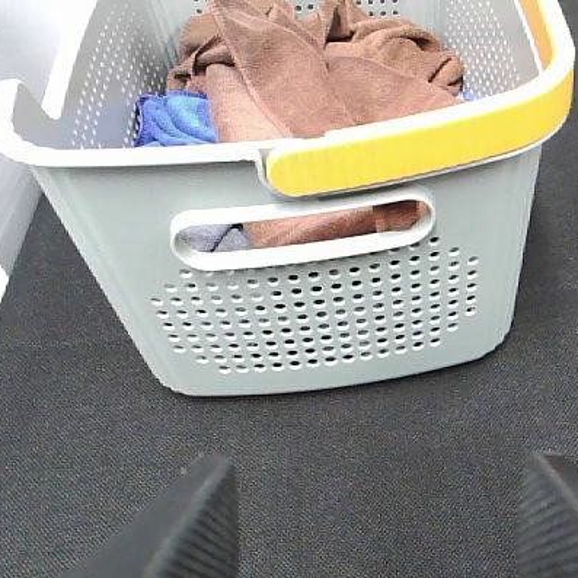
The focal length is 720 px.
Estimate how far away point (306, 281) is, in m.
0.357
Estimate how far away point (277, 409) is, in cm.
43.6
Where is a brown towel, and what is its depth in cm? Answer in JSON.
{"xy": [281, 73], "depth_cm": 50.6}
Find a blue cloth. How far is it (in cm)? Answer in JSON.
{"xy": [175, 117], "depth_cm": 50.2}
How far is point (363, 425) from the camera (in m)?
0.425
